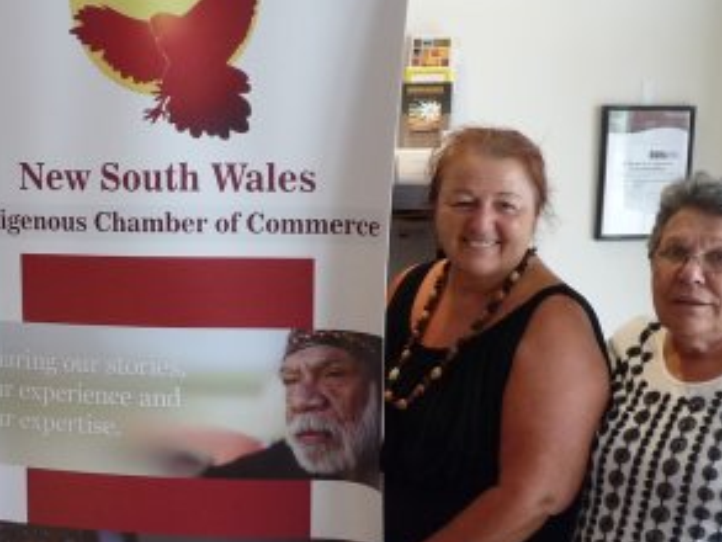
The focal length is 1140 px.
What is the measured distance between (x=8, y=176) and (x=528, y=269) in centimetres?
82

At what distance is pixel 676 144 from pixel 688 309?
1.19 metres

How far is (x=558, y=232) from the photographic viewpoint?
2664mm

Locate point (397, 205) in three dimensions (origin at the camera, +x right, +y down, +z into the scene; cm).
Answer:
(7, -12, 217)

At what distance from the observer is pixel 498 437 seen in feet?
5.47

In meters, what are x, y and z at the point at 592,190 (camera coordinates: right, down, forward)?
(0.51, -0.17, 2.67)

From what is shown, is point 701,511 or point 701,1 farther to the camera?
point 701,1

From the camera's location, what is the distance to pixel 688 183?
1.63 meters

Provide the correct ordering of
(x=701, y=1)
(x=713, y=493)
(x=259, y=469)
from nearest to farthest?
(x=713, y=493), (x=259, y=469), (x=701, y=1)

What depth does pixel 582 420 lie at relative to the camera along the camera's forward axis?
1.63 meters

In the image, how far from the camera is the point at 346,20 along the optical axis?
172 cm

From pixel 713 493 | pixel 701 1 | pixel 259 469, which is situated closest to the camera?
pixel 713 493

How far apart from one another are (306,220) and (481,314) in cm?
30

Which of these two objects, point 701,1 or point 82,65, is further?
point 701,1

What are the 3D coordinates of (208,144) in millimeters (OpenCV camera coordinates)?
(-234, -192, 1744)

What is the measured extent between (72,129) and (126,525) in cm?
64

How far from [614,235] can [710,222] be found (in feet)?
3.61

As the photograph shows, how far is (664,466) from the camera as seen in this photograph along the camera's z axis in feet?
5.06

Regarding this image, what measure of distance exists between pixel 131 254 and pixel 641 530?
0.85 m

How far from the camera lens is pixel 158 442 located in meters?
1.78

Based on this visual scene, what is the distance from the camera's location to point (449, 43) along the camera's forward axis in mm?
2489

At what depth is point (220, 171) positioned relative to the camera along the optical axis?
1745 mm

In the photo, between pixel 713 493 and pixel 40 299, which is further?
pixel 40 299
